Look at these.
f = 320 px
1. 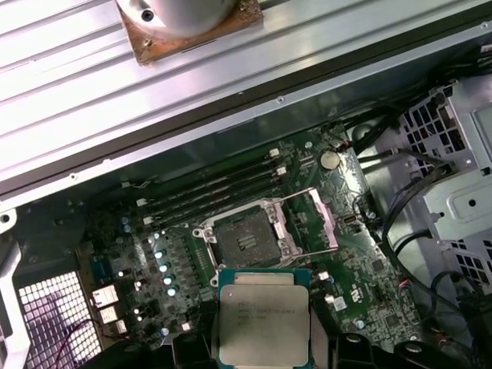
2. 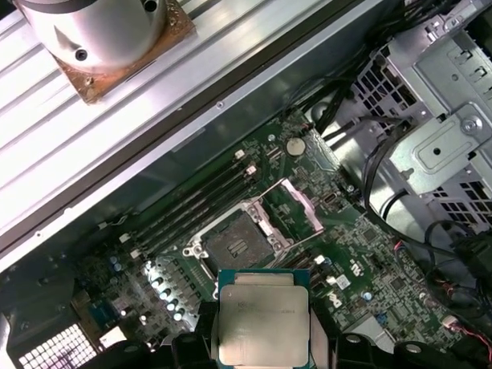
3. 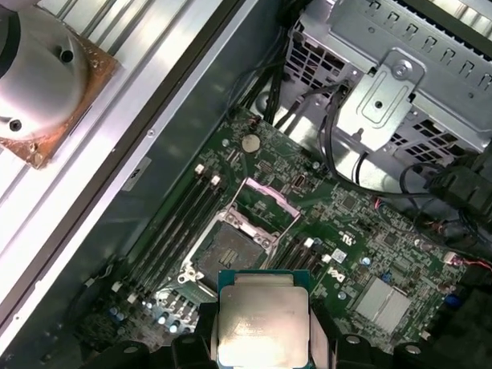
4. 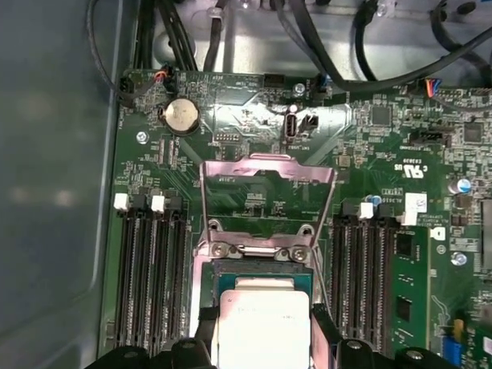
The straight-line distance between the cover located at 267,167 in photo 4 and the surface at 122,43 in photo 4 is 133 millimeters.
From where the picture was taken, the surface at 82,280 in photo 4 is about 167 millimeters away.
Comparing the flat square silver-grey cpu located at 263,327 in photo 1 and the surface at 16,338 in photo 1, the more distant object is the surface at 16,338 in photo 1.
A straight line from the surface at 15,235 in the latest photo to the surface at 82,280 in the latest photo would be 61 millimeters long.
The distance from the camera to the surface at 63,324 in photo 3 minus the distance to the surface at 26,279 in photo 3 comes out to 97 millimeters.
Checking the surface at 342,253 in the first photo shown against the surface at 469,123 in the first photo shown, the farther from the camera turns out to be the surface at 342,253 in the first photo shown.
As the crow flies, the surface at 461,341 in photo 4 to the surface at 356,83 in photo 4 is 157 millimeters.
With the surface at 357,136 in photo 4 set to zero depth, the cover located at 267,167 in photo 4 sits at -56 millimeters.
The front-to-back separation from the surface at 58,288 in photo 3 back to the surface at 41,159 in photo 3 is 118 millimeters.
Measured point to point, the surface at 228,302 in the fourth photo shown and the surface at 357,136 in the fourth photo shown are 124 millimeters apart.
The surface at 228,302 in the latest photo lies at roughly 149 millimeters from the camera.
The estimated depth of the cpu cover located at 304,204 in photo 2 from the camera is 287 millimeters.
